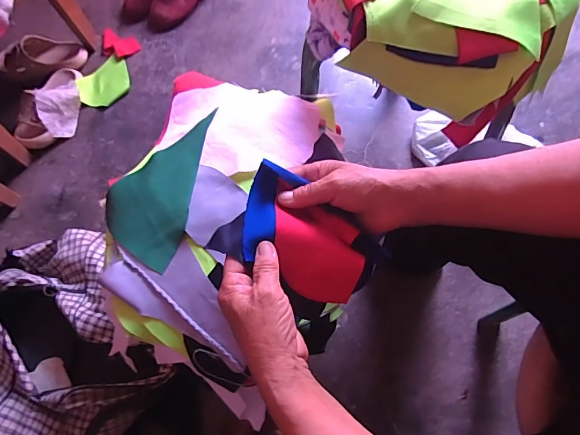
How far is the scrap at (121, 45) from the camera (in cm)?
99.4
